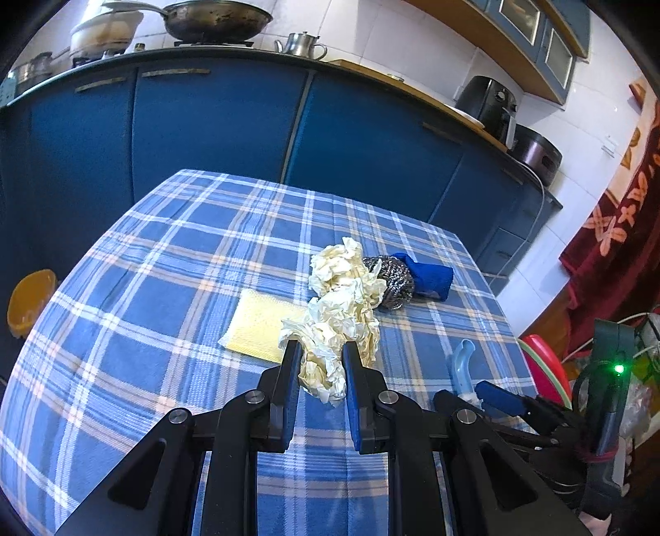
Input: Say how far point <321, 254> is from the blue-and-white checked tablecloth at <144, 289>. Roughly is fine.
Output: 163 mm
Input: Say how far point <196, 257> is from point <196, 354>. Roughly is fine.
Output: 110 mm
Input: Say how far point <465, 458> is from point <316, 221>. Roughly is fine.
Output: 330 mm
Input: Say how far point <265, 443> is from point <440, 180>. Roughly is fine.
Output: 768 mm
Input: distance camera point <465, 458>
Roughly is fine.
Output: 48 mm
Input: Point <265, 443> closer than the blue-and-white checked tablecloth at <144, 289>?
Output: yes
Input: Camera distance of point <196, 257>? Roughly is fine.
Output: 233 mm
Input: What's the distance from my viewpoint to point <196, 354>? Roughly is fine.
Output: 164 mm
